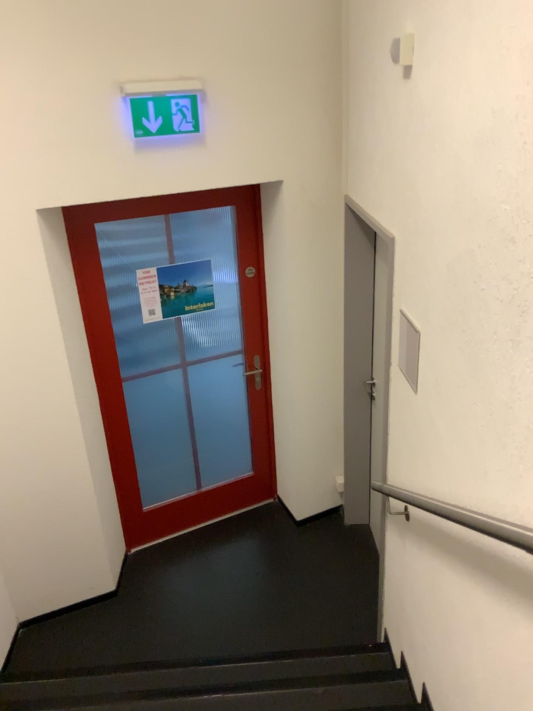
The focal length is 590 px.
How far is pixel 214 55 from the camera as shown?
253 centimetres

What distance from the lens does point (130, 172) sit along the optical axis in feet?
8.32

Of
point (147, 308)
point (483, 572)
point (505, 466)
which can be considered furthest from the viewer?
point (147, 308)

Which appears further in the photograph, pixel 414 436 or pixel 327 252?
pixel 327 252

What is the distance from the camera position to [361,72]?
2383 mm

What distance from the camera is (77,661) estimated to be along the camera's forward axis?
282 cm

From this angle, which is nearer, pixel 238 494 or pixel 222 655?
pixel 222 655

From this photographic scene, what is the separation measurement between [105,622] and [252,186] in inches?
94.5

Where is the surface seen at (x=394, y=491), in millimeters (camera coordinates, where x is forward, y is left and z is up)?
(1946, -426, -476)

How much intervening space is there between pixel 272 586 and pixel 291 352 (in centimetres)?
130

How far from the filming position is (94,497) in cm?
300

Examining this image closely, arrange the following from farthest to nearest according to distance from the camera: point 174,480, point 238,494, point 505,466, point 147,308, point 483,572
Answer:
point 238,494, point 174,480, point 147,308, point 483,572, point 505,466

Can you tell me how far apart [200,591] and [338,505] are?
1019 mm

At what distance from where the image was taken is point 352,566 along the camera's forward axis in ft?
11.0

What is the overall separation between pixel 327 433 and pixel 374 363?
22.9 inches

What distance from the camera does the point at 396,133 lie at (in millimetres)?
1941

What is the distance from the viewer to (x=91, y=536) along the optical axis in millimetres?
3068

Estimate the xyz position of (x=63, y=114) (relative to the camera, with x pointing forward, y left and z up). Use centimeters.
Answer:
(235, 80, 93)

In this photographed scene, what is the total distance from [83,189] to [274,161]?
0.91 m

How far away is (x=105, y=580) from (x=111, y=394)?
1.02 meters

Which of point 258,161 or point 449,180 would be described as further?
point 258,161

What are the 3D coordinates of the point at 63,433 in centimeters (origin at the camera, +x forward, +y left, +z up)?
(280, 96, -41)

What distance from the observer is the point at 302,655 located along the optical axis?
2.69 meters
